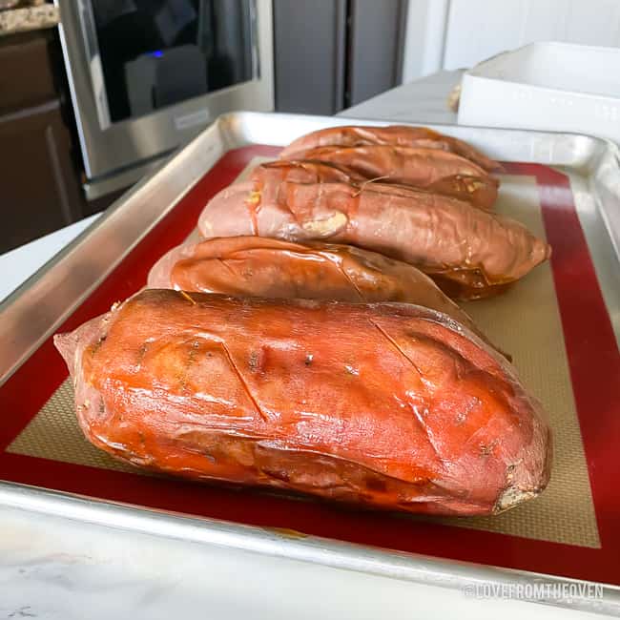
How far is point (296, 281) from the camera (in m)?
0.376
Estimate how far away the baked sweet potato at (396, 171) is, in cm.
49.3
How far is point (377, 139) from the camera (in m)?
0.536
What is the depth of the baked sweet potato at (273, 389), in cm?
29.4
